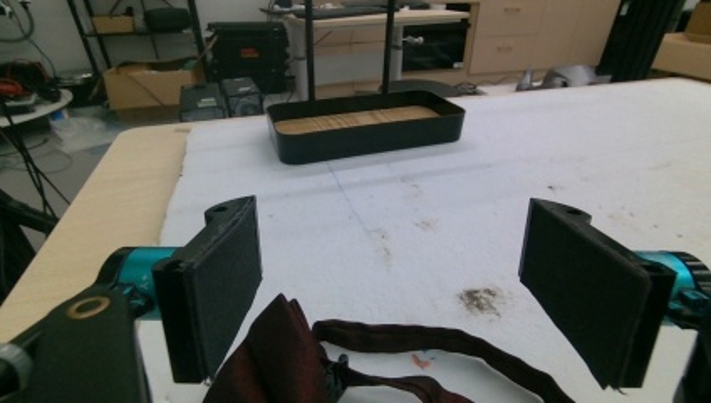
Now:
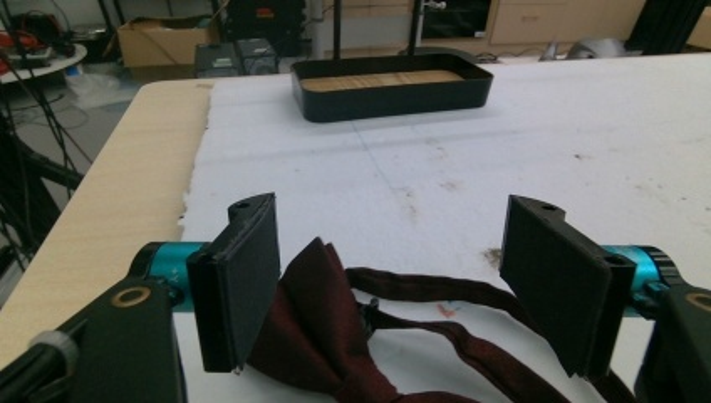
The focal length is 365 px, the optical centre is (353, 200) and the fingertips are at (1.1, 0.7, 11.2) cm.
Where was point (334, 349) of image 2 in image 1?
out of view
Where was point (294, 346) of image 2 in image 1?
out of view
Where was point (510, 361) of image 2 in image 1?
out of view
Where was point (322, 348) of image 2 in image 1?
out of view
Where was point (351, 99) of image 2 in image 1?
[326, 140]
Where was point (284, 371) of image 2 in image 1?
out of view
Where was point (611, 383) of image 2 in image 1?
out of view
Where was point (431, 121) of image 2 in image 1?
[407, 158]
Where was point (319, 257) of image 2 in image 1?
[282, 316]
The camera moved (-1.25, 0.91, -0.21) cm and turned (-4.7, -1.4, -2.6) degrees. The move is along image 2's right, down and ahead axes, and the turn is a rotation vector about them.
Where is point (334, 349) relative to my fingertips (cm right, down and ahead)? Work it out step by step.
Same point in image 1: out of view, so can't triangulate
Estimated depth ≈ 14.4 cm
Right of the camera = (x - centre x) · depth / focal length = (334 - 353) · 14.4 / 365 = -0.7 cm
Down from the camera = (y - centre y) · depth / focal length = (349 - 200) · 14.4 / 365 = 5.9 cm
From the fingertips = (right, down, depth) - fingertips = (-0.7, 5.9, 14.4) - (1.1, 0.7, 11.2) = (-1.8, 5.2, 3.2) cm
Between the fingers? no
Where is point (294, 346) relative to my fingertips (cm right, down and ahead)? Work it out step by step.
Same point in image 1: out of view, so can't triangulate
Estimated depth ≈ 13.6 cm
Right of the camera = (x - centre x) · depth / focal length = (294 - 353) · 13.6 / 365 = -2.2 cm
Down from the camera = (y - centre y) · depth / focal length = (346 - 200) · 13.6 / 365 = 5.4 cm
From the fingertips = (right, down, depth) - fingertips = (-2.2, 5.4, 13.6) - (1.1, 0.7, 11.2) = (-3.3, 4.7, 2.4) cm
Between the fingers? no
